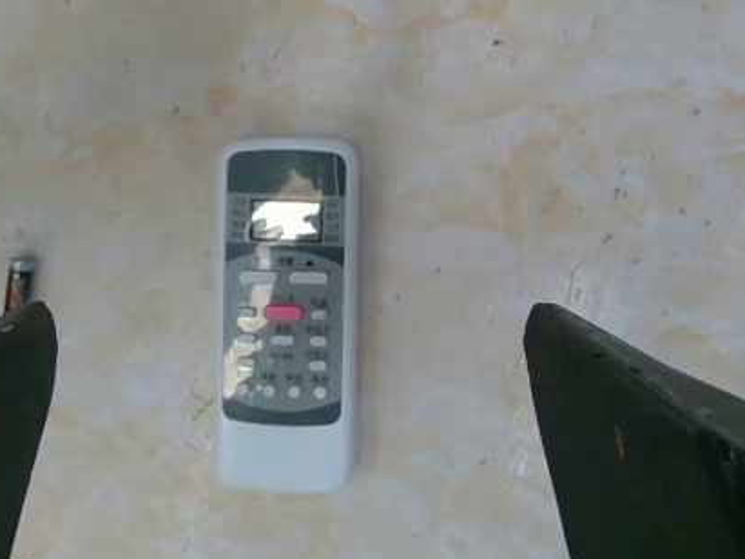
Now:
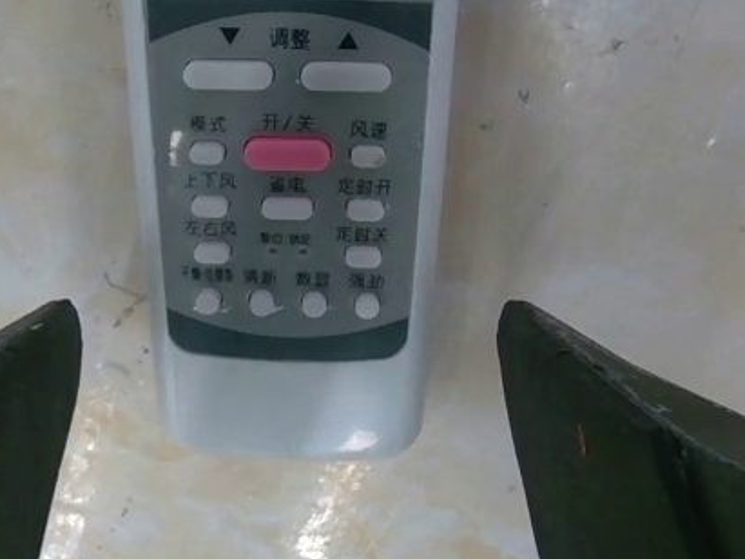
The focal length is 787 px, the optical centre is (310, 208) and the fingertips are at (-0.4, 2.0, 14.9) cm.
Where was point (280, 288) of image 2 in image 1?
[278, 383]
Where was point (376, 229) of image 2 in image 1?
[323, 351]
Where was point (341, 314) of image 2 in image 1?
[307, 397]
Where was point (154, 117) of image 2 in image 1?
[225, 296]
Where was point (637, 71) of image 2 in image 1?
[449, 283]
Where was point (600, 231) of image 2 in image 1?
[444, 366]
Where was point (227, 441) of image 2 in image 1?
[248, 478]
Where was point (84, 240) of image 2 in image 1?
[182, 369]
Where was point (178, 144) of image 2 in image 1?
[234, 309]
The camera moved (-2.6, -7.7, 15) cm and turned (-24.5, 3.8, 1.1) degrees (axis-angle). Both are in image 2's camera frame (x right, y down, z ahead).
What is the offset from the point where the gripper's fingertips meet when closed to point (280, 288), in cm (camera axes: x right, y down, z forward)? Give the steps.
Same point in image 1: (278, 383)
Lens distortion: small
Corrected for the turn = (278, 383) rotated by (24.5, -3.8, -1.1) degrees = (225, 42)
Disparity in y = 42 - 288 = -246 px
Pixels from centre = 42 - 208 = -166 px
Depth = (focal length * move down - pixels from centre * move ahead) / disparity = (787 * (-7.7) - (-166) * 15) / (-246) = (-6059.9 - (-2490)) / (-246) = -3569.9 / (-246) = 14.5 cm
Right of the camera = (x - centre x) * depth / focal length = (280 - 310) * 14.5 / 787 = -0.6 cm
Down from the camera = (y - centre y) * depth / focal length = (288 - 208) * 14.5 / 787 = 1.5 cm
Offset = (right, down, depth) - fingertips = (-0.6, 1.5, 14.5) - (-0.4, 2.0, 14.9) = (-0.2, -0.5, -0.4) cm
Between the fingers? yes
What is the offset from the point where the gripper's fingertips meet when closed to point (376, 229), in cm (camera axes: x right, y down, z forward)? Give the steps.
Same point in image 1: (323, 351)
Lens distortion: small
Corrected for the turn = (323, 351) rotated by (24.5, -3.8, -1.1) degrees = (269, 9)
Disparity in y = 9 - 229 = -220 px
Pixels from centre = 9 - 208 = -199 px
Depth = (focal length * move down - pixels from centre * move ahead) / disparity = (787 * (-7.7) - (-199) * 15) / (-220) = (-6059.9 - (-2985)) / (-220) = -3074.9 / (-220) = 14.0 cm
Right of the camera = (x - centre x) * depth / focal length = (376 - 310) * 14.0 / 787 = 1.2 cm
Down from the camera = (y - centre y) * depth / focal length = (229 - 208) * 14.0 / 787 = 0.4 cm
Offset = (right, down, depth) - fingertips = (1.2, 0.4, 14.0) - (-0.4, 2.0, 14.9) = (1.6, -1.6, -0.9) cm
Between the fingers? maybe
